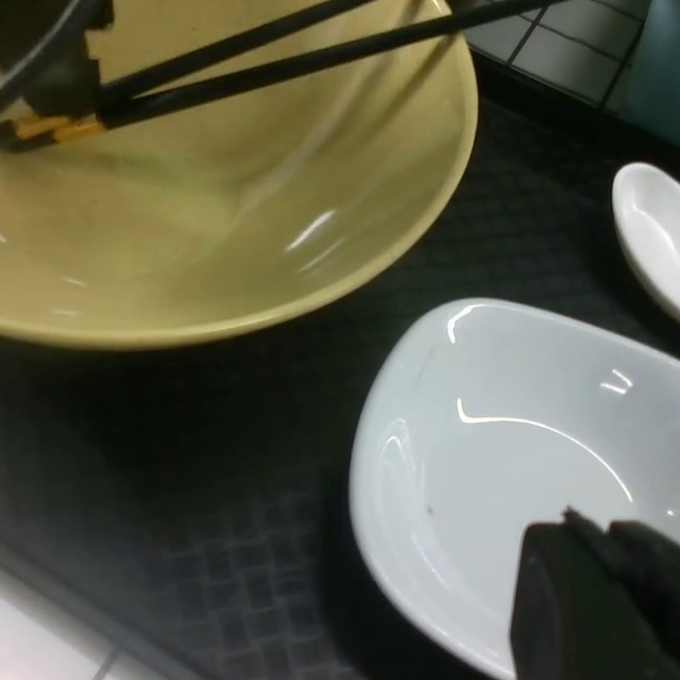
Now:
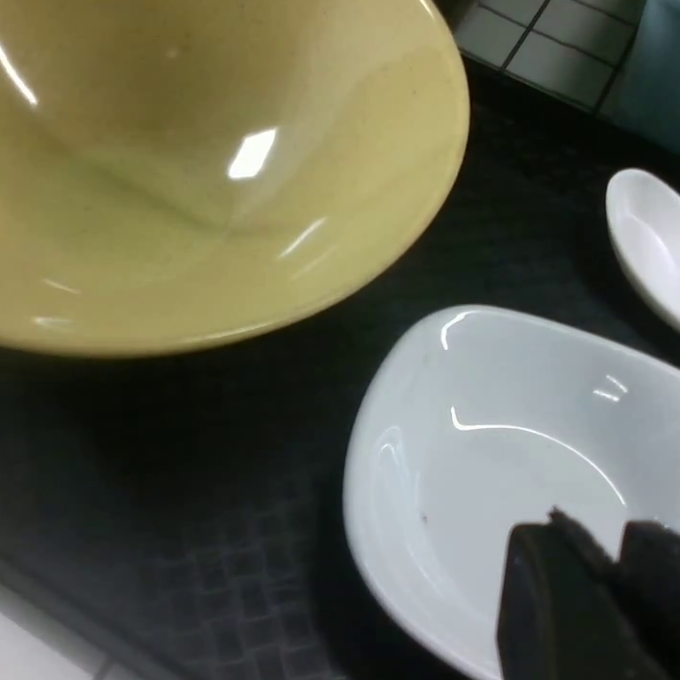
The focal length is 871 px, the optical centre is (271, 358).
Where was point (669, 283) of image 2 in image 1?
[676, 277]
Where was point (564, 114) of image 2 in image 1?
[570, 109]
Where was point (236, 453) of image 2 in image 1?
[242, 446]
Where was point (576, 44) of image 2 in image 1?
[583, 39]
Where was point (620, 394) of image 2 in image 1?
[626, 388]
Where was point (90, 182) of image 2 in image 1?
[97, 175]
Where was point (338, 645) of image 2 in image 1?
[344, 637]
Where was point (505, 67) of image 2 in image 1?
[511, 62]
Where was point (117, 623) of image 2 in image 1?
[124, 614]
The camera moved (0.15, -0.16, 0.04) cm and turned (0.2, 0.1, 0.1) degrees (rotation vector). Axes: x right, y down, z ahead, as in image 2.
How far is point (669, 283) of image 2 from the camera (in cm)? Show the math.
Same point in image 1: (676, 277)
Lens distortion: small
Without the rotation = (676, 277) rotated by (-0.2, -0.1, -0.1) degrees = (674, 279)
Shift in x = 674 - 669 = 5 px, too small to triangulate
Depth ~ 34.2 cm
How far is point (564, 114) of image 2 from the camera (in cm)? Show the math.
Same point in image 1: (570, 109)
Lens distortion: small
Without the rotation = (570, 109) rotated by (-0.2, -0.1, -0.1) degrees = (568, 112)
Shift in x = 568 - 564 = 4 px, too small to triangulate
Depth ~ 39.6 cm
